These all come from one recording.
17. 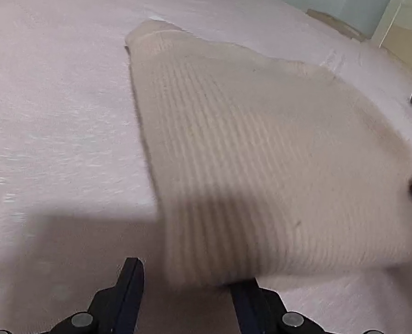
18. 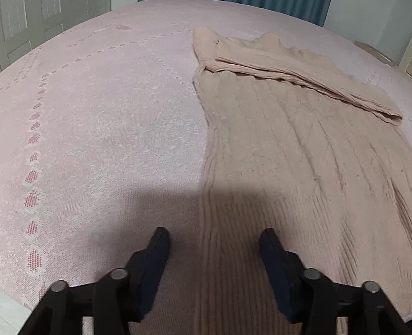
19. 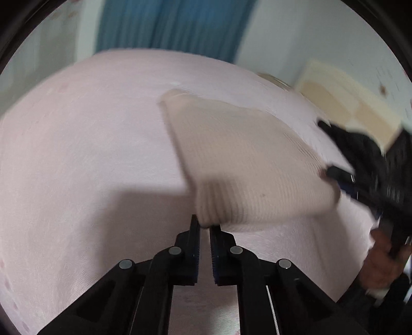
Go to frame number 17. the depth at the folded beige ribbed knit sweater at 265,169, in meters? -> 0.125
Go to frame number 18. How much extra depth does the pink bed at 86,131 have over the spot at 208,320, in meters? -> 0.087
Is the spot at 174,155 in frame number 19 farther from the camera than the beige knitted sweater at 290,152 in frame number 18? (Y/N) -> Y
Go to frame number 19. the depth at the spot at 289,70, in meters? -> 1.650
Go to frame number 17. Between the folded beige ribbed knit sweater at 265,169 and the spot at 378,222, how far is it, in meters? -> 0.072
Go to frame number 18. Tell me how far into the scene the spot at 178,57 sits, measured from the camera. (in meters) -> 0.312
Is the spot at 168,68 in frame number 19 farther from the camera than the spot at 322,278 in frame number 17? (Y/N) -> Y
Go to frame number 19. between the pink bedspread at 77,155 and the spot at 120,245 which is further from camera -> pink bedspread at 77,155
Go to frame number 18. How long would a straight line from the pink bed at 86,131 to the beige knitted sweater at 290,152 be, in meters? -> 0.190
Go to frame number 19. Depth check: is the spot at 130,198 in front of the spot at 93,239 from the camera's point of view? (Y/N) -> N
